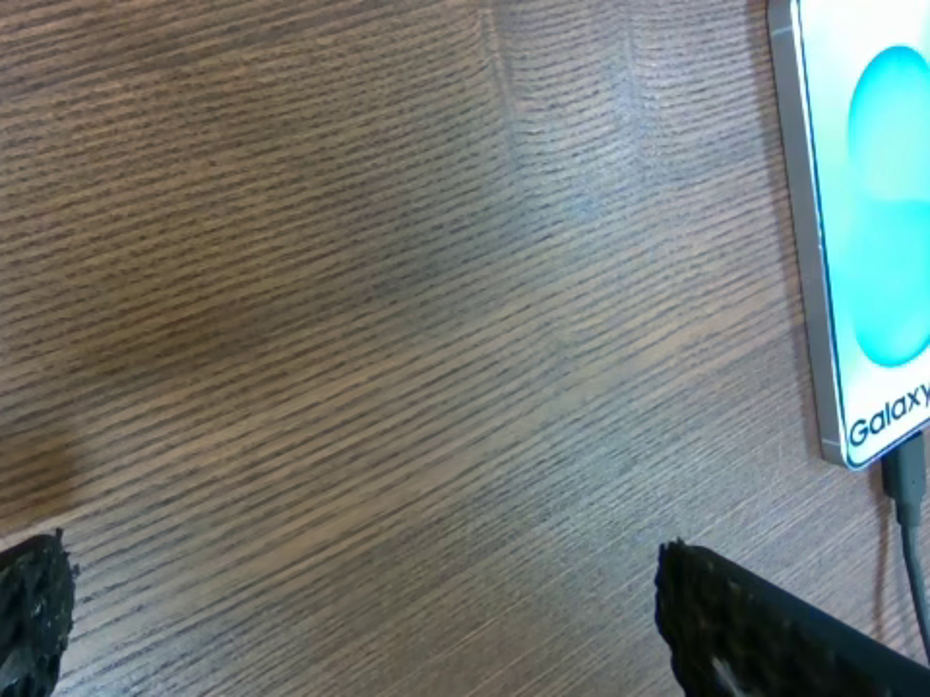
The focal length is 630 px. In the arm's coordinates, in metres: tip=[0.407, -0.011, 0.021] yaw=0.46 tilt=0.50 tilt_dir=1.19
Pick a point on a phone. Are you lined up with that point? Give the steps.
Phone: pixel (868, 55)
Going straight down, the gripper lands at: (306, 494)
Error right in the image ~ 0.157 m
Error up in the image ~ 0.104 m
Image right, in the arm's axes = (cos(yaw), sin(yaw)) = (cos(0.46), sin(0.46)) = (0.896, 0.444)
Image up, in the arm's axes = (-sin(yaw), cos(yaw)) = (-0.444, 0.896)
Move = error right * image right + error up * image up = 0.157 * (0.896, 0.444) + 0.104 * (-0.444, 0.896) = (0.094, 0.163) m
New position = tip + move = (0.407, -0.011) + (0.094, 0.163) = (0.501, 0.152) m
Distance to move = sqrt(0.094**2 + 0.163**2) = 0.188 m
Lined up (within 0.02 m)? 0.188 >= 0.02, so no
